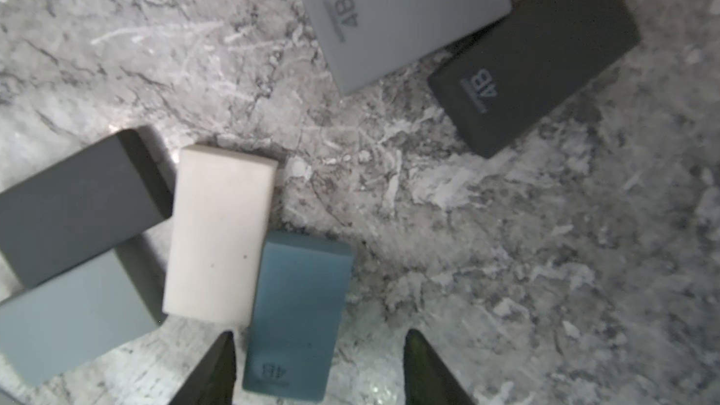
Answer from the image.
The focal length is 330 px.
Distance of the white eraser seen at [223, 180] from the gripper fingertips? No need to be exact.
6 centimetres
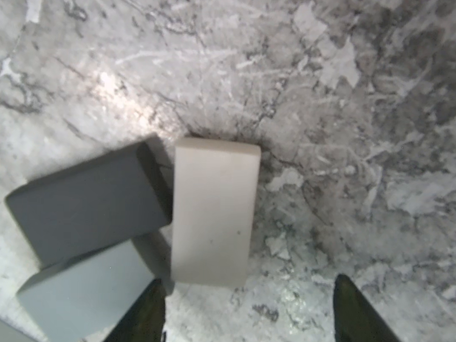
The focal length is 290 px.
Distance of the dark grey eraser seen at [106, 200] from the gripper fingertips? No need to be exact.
6 centimetres
